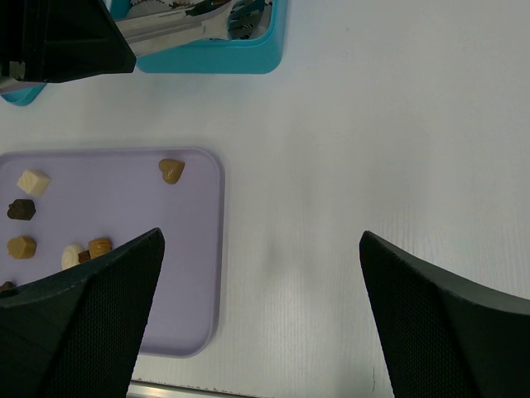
- Which way does the cream cube located at (34, 182) travel if it's shoved outward, away from the photo's middle, left or right?
- Left.
- Does moving the cream cube located at (34, 182) to the image centre require increasing its x-coordinate?
- Yes.
